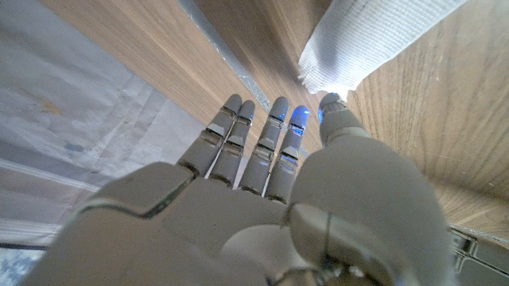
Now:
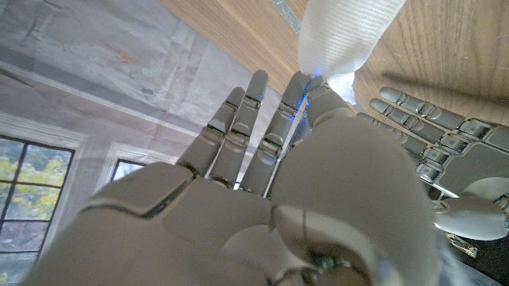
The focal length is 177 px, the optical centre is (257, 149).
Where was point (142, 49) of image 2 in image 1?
[78, 99]
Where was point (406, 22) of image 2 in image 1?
[366, 111]
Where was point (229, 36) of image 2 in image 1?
[190, 96]
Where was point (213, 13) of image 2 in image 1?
[174, 74]
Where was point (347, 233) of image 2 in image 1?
moved
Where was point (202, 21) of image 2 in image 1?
[161, 79]
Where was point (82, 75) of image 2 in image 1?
out of view
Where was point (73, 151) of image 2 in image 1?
out of view
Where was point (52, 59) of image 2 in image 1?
out of view
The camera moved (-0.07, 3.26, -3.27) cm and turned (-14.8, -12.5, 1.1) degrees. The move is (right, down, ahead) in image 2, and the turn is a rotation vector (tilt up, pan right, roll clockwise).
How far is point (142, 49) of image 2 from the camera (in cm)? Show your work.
Same point in image 1: (78, 99)
Lens distortion: small, but non-square pixels can throw off triangulation
Depth by eye ≈ 34.4 cm
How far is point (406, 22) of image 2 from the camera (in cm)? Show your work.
Same point in image 1: (366, 111)
Lens distortion: small, but non-square pixels can throw off triangulation
Depth by eye ≈ 16.3 cm
